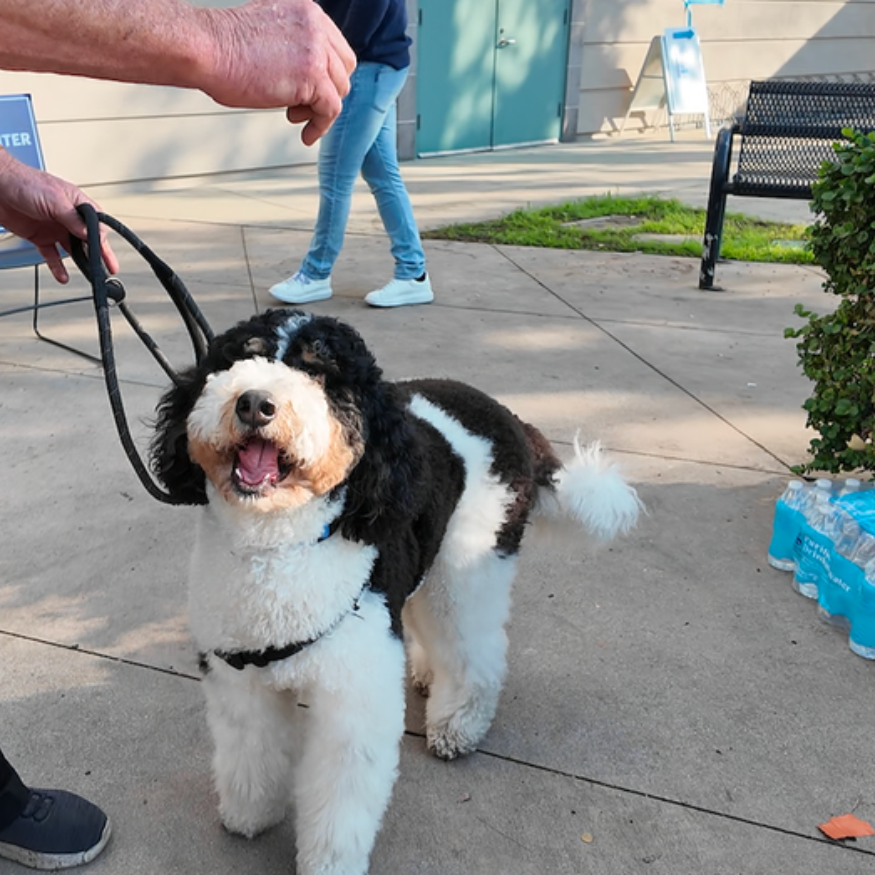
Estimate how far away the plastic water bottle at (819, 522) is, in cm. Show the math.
Endpoints: (831, 482), (798, 592)
Real size ≈ 37.9 cm
Size in the image = √((831 − 798)² + (592 − 482)²) = 115 px
Focal length ≈ 950 px
Depth = focal length × real size ÷ size in the image = 950 × 37.9 ÷ 115 = 313.1 cm
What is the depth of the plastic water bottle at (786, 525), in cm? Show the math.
Endpoints: (795, 479), (780, 569)
Real size ≈ 31.5 cm
Size in the image = √((795 − 780)² + (569 − 479)²) = 91 px
Depth = focal length × real size ÷ size in the image = 950 × 31.5 ÷ 91 = 328.8 cm
